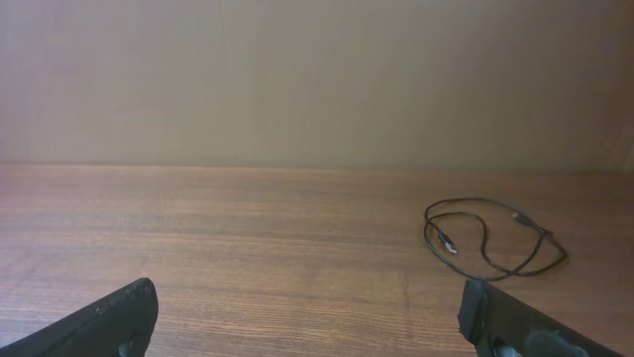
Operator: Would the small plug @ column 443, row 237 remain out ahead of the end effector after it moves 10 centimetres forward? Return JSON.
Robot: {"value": true}
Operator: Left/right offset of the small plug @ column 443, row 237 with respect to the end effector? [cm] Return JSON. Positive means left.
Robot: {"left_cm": -16.8}
